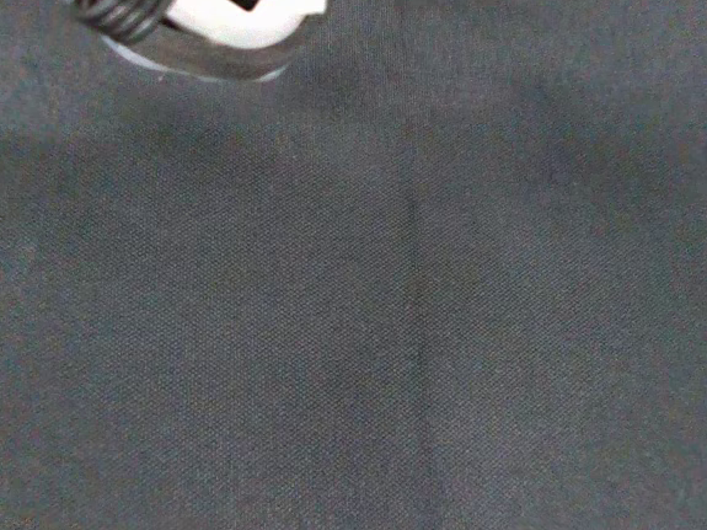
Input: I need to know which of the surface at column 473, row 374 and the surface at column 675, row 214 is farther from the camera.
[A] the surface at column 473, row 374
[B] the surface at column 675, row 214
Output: [B] the surface at column 675, row 214
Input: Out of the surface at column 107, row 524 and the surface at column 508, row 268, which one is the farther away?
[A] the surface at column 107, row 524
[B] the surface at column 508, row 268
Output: [B] the surface at column 508, row 268
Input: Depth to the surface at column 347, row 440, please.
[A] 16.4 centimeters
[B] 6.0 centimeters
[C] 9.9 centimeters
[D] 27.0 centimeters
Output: [A] 16.4 centimeters
